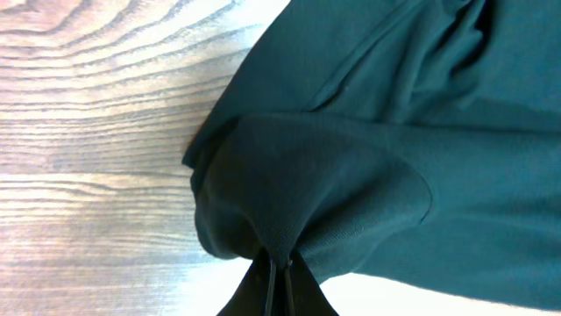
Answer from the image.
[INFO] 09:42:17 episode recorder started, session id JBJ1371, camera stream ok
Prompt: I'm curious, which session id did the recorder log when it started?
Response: The recorder logged session id JBJ1371.

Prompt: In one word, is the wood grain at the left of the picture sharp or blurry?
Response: Sharp

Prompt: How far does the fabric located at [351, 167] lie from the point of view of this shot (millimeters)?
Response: 210

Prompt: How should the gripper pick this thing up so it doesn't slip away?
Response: Pinch a raised fold firmly.

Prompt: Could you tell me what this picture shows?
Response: A crumpled dark teal cloth lies on a wood-grain surface, with the dark tips of a gripper at the bottom edge.

